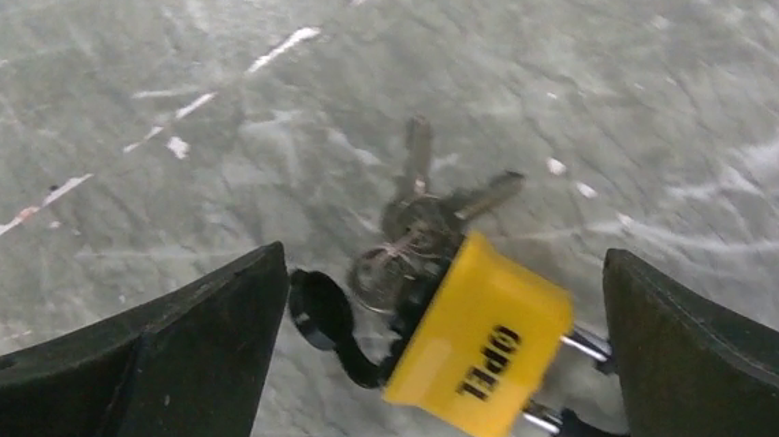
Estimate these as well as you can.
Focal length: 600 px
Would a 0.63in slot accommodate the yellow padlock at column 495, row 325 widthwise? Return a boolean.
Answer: false
